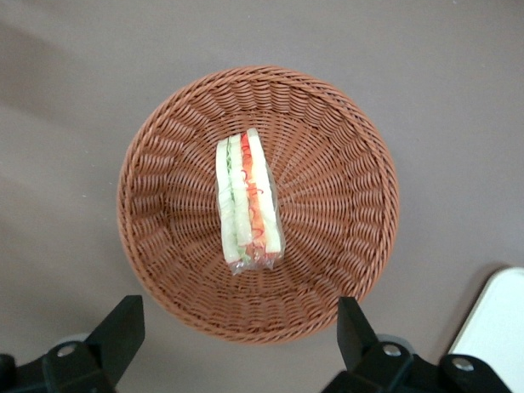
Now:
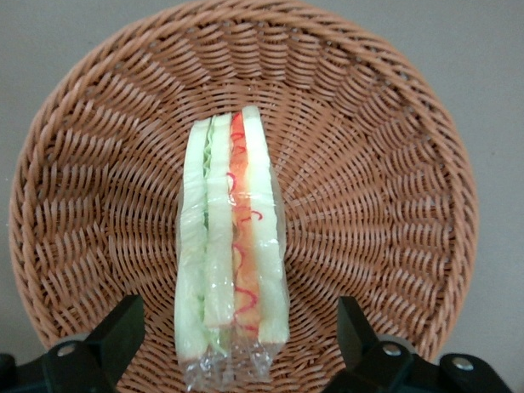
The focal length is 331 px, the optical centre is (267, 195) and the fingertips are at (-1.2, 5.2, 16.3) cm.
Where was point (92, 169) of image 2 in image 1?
[158, 177]
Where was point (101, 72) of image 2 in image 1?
[163, 119]
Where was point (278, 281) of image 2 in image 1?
[274, 223]
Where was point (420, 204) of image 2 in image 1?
[365, 178]
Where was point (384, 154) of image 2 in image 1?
[340, 148]
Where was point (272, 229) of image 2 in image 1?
[269, 197]
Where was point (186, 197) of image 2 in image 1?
[220, 185]
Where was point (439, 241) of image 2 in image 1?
[378, 201]
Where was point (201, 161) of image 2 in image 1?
[225, 165]
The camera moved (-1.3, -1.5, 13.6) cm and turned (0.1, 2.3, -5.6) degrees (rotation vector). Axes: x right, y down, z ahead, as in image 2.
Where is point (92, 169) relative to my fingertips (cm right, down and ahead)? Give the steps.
In image 1: (158, 177)
Lens distortion: small
Corrected for the turn = (158, 177) rotated by (-0.1, -2.3, 5.6) degrees = (145, 166)
Disparity in x = 145 - 92 = 53 px
Pixels from centre = 145 - 267 = -122 px
Depth = (focal length * move right - pixels from centre * move ahead) / disparity = (331 * (-1.3) - (-122) * 13.6) / 53 = (-430.3 - (-1659.2)) / 53 = 1228.9 / 53 = 23.2 cm
Right of the camera ≈ -12.4 cm
Down from the camera ≈ -1.9 cm
Offset = (right, down, depth) - fingertips = (-12.4, -1.9, 23.2) - (-1.2, 5.2, 16.3) = (-11.2, -7.1, 6.9) cm
Between the fingers? no
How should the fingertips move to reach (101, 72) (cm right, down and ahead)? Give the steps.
In image 1: (163, 119)
Lens distortion: small
Corrected for the turn = (163, 119) rotated by (-0.1, -2.3, 5.6) degrees = (156, 108)
Disparity in x = 156 - 101 = 55 px
Pixels from centre = 156 - 267 = -111 px
Depth = (focal length * move right - pixels from centre * move ahead) / disparity = (331 * (-1.3) - (-111) * 13.6) / 55 = (-430.3 - (-1509.6)) / 55 = 1079.3 / 55 = 19.6 cm
Right of the camera = (x - centre x) * depth / focal length = (101 - 267) * 19.6 / 331 = -9.8 cm
Down from the camera = (y - centre y) * depth / focal length = (72 - 195) * 19.6 / 331 = -7.3 cm
Offset = (right, down, depth) - fingertips = (-9.8, -7.3, 19.6) - (-1.2, 5.2, 16.3) = (-8.6, -12.5, 3.3) cm
Between the fingers? no
